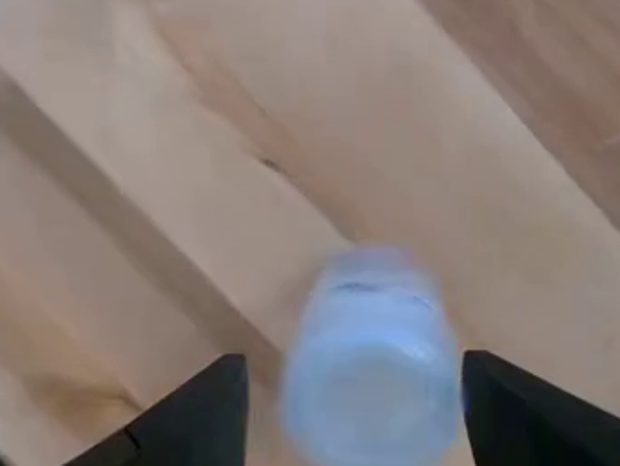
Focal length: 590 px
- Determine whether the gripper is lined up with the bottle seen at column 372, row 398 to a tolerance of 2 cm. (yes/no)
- Yes.
